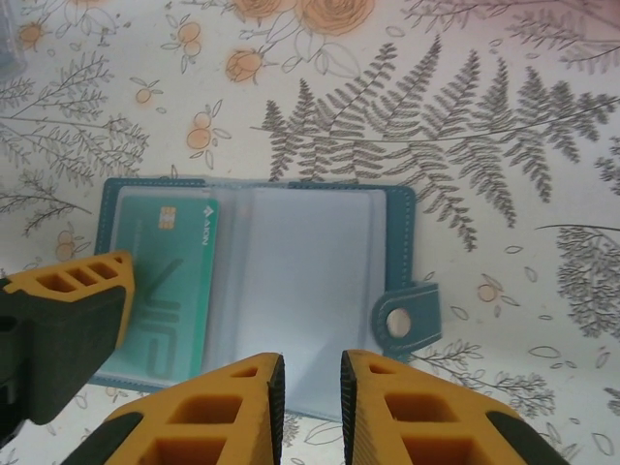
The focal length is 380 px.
the card holder at (292, 292) sideways distance from gripper (inches) = left 0.4
the teal credit card at (160, 292) left or right of hand = left
distance camera to the teal credit card at (160, 292) (inches) = 7.2
TCP approach distance the card holder at (292, 292) (inches) = 2.9
